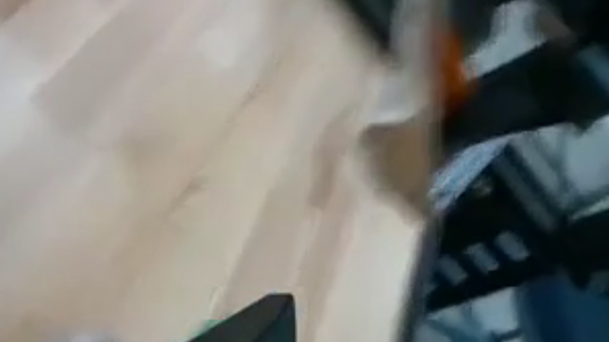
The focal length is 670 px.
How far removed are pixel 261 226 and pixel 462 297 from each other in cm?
43.9

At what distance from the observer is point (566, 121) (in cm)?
22.6

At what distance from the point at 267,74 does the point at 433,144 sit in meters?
0.25

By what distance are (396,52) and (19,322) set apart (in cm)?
41.5

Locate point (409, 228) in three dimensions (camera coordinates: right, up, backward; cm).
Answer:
(8.5, -4.6, -53.0)

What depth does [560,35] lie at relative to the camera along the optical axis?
224mm

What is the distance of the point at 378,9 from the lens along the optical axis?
60.0 cm

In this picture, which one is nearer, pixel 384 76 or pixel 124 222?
pixel 124 222

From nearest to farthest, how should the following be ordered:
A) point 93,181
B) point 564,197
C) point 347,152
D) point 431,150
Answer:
point 431,150
point 93,181
point 347,152
point 564,197

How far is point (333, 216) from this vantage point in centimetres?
46.7

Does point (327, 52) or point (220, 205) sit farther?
point (327, 52)

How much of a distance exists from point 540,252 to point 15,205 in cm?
55.7

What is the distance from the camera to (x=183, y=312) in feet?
1.14

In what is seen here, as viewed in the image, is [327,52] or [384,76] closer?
[327,52]

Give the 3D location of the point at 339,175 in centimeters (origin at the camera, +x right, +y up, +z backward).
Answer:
(2.7, -0.3, -49.0)

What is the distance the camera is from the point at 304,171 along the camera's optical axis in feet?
1.52

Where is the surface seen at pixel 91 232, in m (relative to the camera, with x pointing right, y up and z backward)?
(-0.098, -0.029, -0.331)

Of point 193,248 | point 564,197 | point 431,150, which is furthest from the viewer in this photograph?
point 564,197

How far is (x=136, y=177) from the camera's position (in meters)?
0.36

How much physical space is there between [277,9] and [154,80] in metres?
0.15

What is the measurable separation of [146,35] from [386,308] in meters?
0.24

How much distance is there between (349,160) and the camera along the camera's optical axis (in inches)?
20.02

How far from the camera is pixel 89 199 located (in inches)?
13.31
